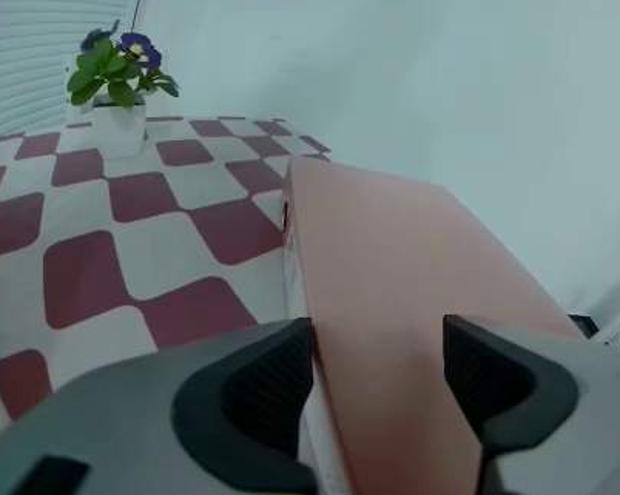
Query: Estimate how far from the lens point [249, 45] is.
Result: 0.60 metres
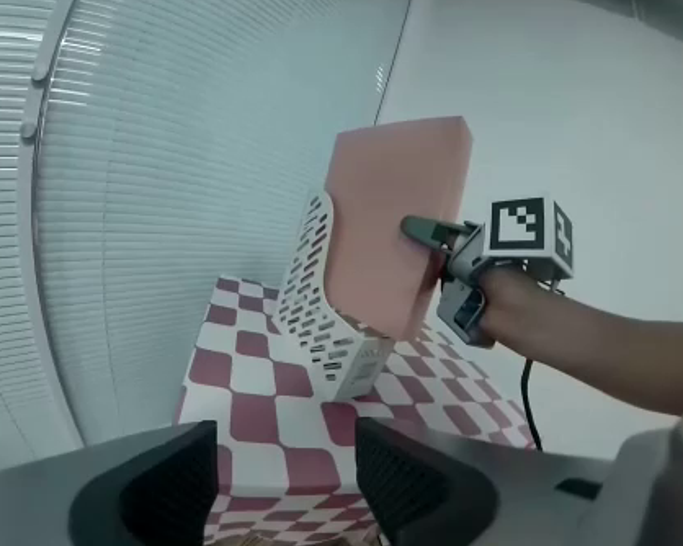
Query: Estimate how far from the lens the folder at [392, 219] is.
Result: 0.37 metres
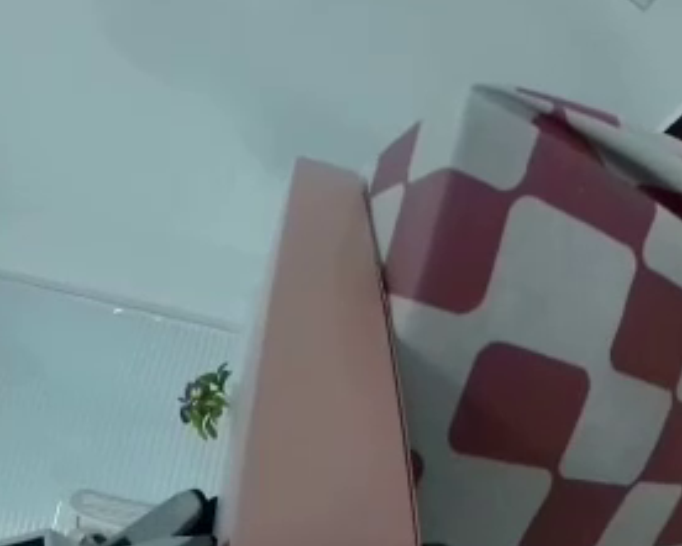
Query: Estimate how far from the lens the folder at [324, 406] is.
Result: 0.11 metres
